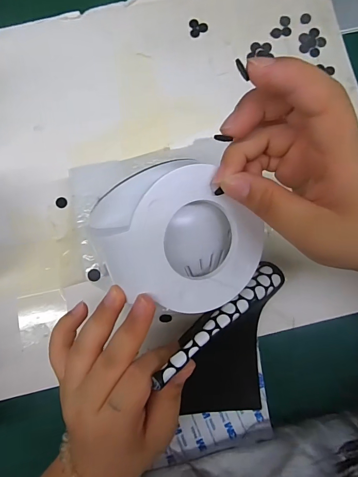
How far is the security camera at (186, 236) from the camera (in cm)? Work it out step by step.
Opposite edges: (88, 231), (264, 231)
Real span ≈ 11.2 cm
Apparent span = 264 − 88 = 176 px
Focal length ≈ 340 px
Depth = focal length × real span ÷ apparent span = 340 × 11.2 ÷ 176 = 21.6 cm
